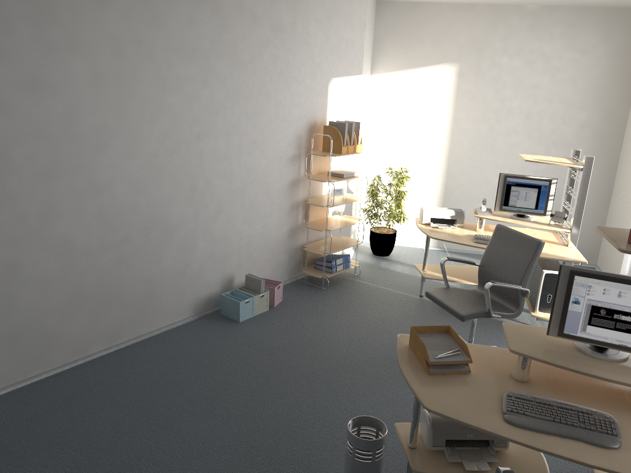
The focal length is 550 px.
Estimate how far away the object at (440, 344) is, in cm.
284.9
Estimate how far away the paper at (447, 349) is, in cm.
285.3
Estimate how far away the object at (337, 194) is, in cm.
565.1
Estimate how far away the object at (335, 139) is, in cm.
546.4
